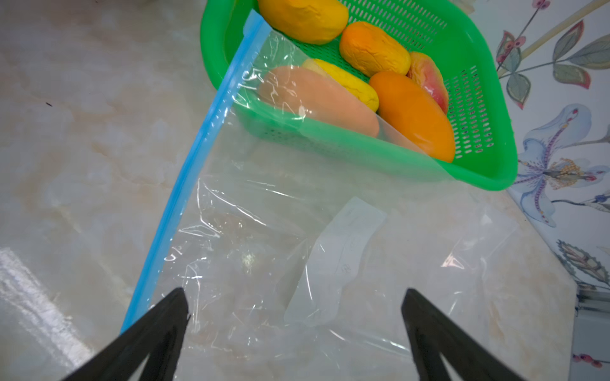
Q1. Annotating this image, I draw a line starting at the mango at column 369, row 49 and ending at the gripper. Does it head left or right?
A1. left

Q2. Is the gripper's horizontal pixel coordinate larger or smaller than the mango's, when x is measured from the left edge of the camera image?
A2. smaller

